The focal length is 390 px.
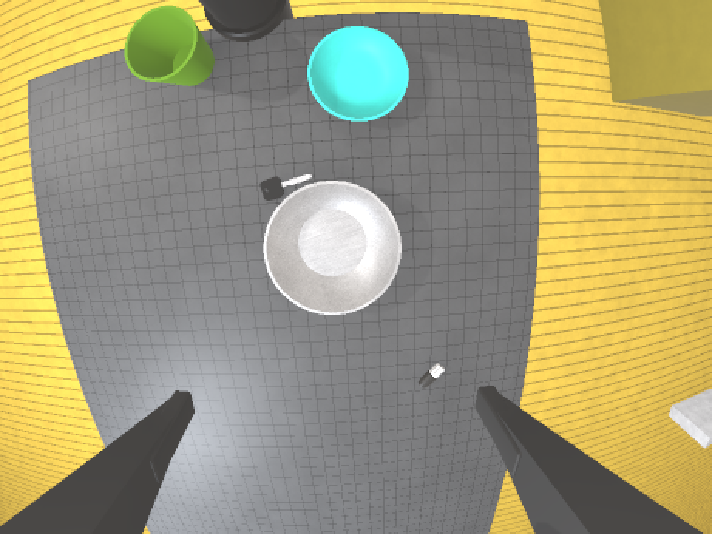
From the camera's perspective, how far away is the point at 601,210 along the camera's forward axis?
4.068 ft

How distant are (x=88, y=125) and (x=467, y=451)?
26.11 inches

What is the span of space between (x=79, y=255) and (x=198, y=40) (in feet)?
1.009

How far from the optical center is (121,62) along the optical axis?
0.348 m

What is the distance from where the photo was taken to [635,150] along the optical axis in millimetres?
1185

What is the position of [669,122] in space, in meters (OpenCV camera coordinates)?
(1.289, -0.563, 1.159)

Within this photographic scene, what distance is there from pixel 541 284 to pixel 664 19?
1.008 m

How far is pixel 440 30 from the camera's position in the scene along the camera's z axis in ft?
1.191

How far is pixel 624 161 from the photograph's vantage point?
1.194 meters

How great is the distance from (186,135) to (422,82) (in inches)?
10.27

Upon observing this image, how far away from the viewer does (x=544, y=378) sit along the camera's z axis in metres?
1.413

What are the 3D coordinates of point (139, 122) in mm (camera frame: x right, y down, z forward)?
(-242, -160, 370)

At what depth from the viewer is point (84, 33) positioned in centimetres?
96.2

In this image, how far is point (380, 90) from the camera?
374 mm
